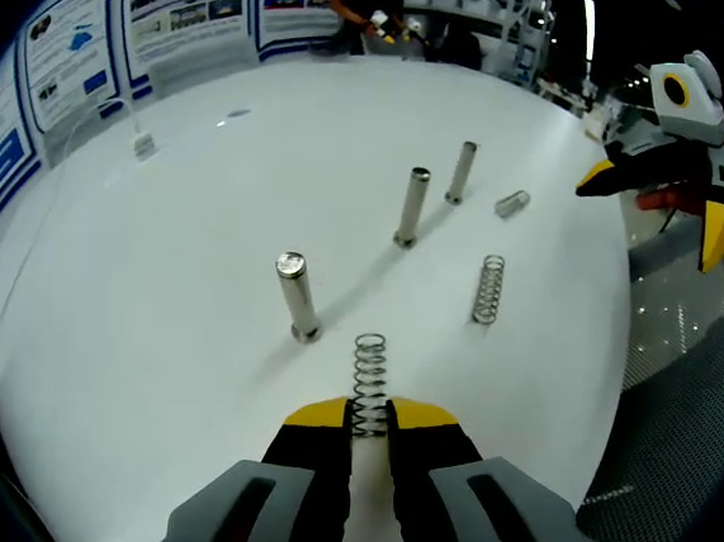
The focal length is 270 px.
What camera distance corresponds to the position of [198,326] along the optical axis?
0.457ft

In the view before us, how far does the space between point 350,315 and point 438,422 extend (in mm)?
83

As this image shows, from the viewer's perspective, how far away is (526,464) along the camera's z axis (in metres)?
0.098

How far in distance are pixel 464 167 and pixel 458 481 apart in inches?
8.39

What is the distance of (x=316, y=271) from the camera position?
0.559 feet

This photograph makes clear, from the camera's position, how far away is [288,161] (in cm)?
25.7

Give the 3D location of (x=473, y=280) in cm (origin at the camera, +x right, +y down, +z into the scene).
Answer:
(7.7, 0.6, 17.5)

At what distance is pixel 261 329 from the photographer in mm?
143

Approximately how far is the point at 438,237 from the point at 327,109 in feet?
1.019

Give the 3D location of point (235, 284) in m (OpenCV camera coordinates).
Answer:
(-0.082, 0.008, 0.160)

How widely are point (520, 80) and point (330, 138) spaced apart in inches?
142.79

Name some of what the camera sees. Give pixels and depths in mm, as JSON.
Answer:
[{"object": "counter", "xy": [142, 280], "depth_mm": 154}]

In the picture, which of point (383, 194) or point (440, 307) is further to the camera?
point (383, 194)

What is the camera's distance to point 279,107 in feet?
1.257

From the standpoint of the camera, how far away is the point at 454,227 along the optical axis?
20.7 centimetres

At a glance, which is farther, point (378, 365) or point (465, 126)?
point (465, 126)

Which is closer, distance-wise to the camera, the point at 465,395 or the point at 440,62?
the point at 465,395

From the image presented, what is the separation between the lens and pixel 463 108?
46.3 centimetres
